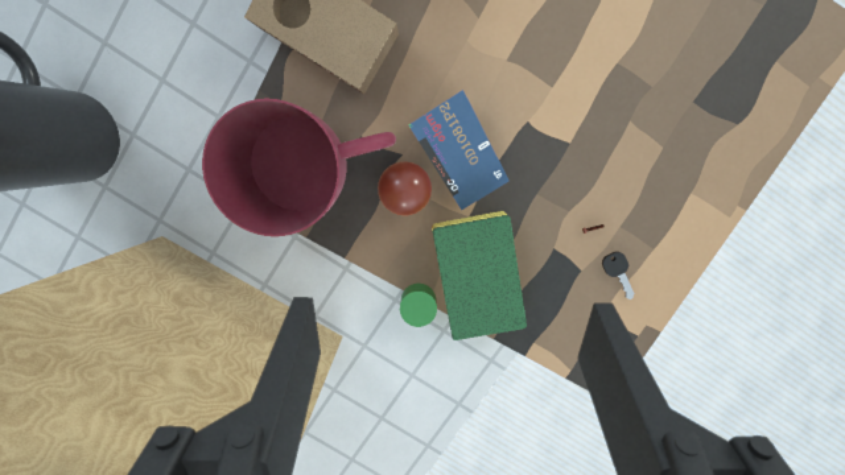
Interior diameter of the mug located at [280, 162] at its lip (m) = 0.083
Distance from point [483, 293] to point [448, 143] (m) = 0.116
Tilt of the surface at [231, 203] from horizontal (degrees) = 87
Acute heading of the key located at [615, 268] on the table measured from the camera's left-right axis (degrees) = 63
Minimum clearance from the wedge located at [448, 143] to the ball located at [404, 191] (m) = 0.007
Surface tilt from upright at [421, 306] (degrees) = 90
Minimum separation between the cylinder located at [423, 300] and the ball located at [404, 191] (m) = 0.059
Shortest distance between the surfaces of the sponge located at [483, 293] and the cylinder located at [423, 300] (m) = 0.007
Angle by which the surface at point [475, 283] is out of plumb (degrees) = 90
